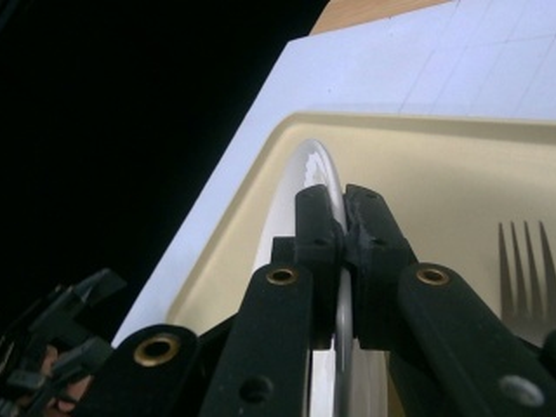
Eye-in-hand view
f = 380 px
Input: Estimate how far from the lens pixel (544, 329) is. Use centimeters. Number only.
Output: 14.6
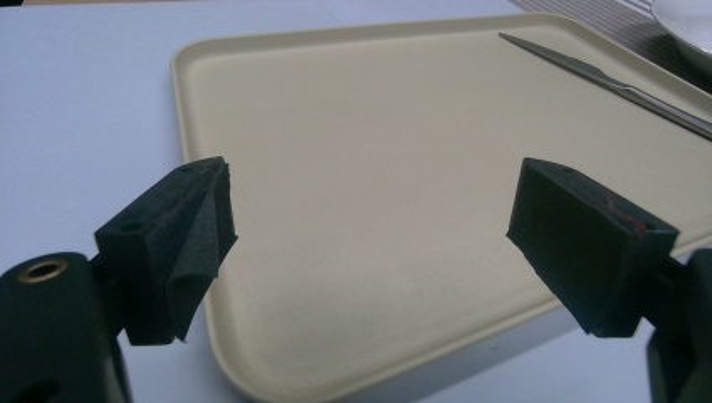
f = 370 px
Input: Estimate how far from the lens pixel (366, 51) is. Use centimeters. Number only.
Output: 34.5
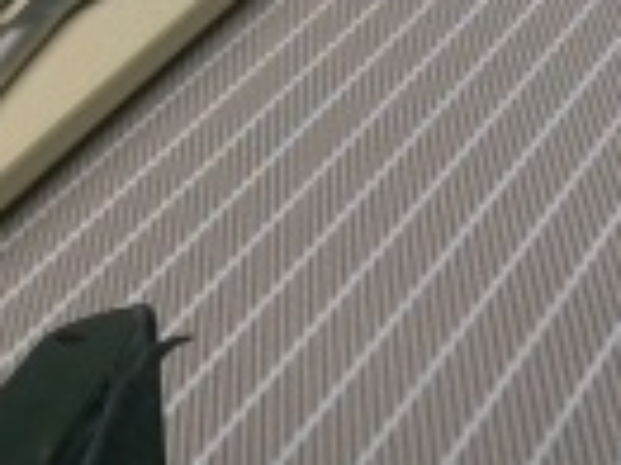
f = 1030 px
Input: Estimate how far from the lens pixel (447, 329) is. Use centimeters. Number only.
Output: 18.9
